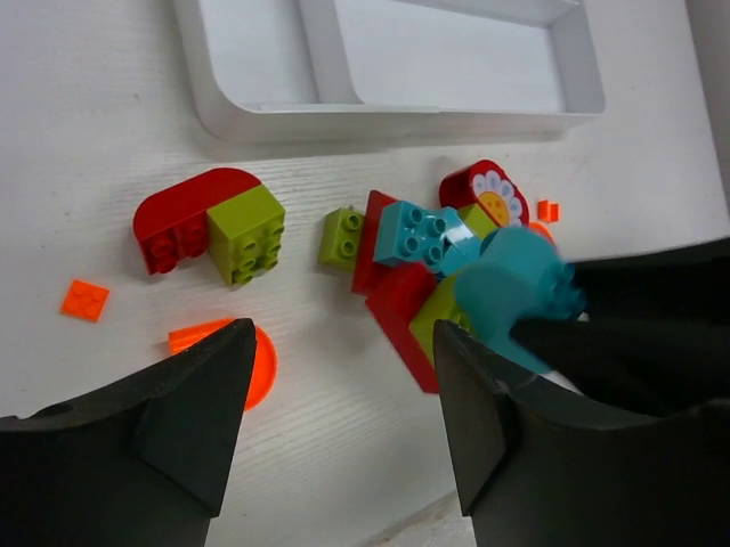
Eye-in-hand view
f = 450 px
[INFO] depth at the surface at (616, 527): 2.0 inches
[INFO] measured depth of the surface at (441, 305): 8.0 inches
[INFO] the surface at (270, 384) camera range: 9.0 inches
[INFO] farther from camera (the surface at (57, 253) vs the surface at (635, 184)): the surface at (635, 184)
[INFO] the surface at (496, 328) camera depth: 7.6 inches
